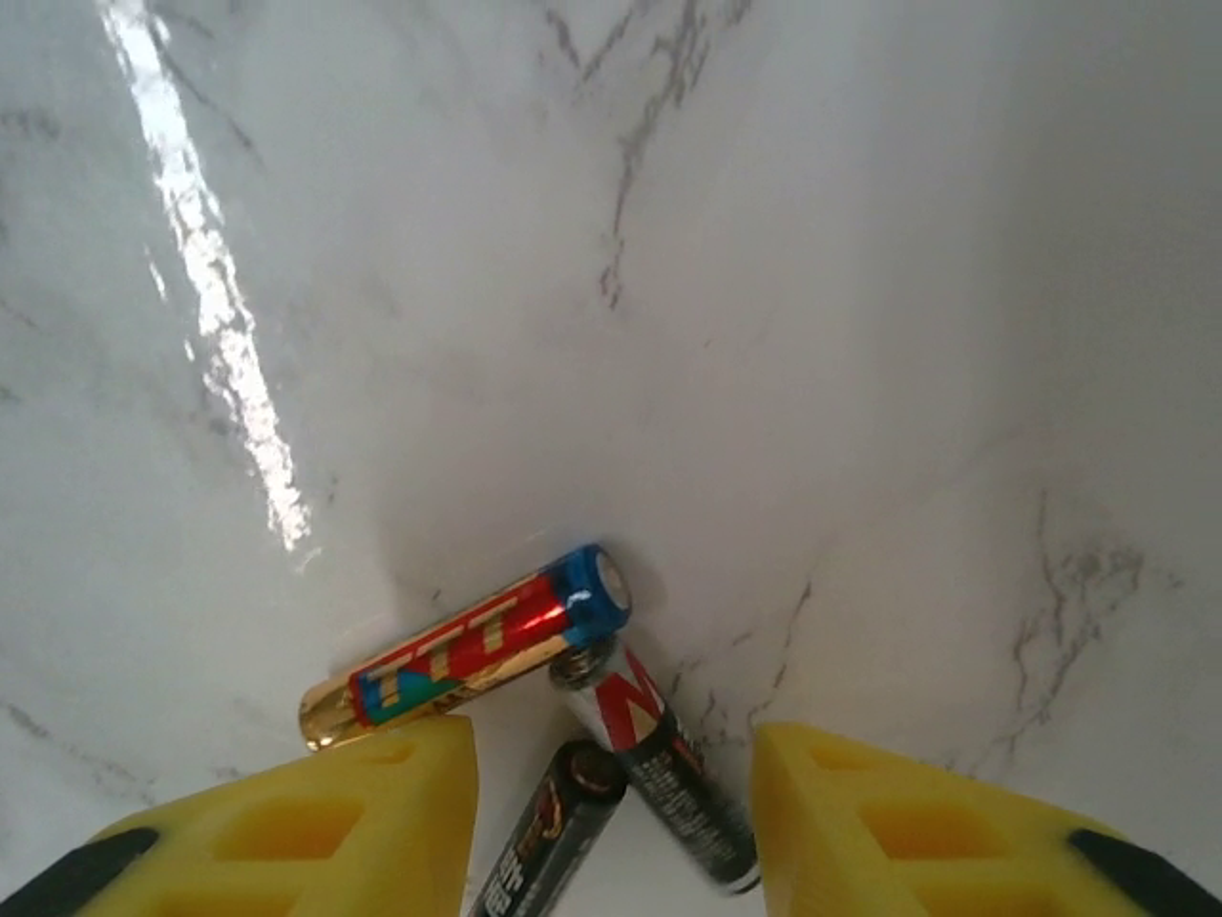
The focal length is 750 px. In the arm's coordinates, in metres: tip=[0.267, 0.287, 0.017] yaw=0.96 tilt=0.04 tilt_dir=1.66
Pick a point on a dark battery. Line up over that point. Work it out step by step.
Dark battery: pixel (583, 784)
Spot straight below the gripper: (615, 755)
Error right in the picture ≈ -0.004 m
Error up in the picture ≈ -0.005 m
Picture right, in the arm's axes = (cos(yaw), sin(yaw)) = (cos(0.96), sin(0.96)) = (0.574, 0.819)
Picture up, in the arm's axes = (-sin(yaw), cos(yaw)) = (-0.819, 0.574)
Move = error right * picture right + error up * picture up = -0.004 * (0.574, 0.819) + (-0.005) * (-0.819, 0.574) = (0.002, -0.006) m
Goal = tip + move = (0.267, 0.287) + (0.002, -0.006) = (0.269, 0.281) m
Length of the move = sqrt(0.002^2 + (-0.006)^2) = 0.006 m
Already lined up (within 0.02 m)? 0.006 < 0.02, so yes
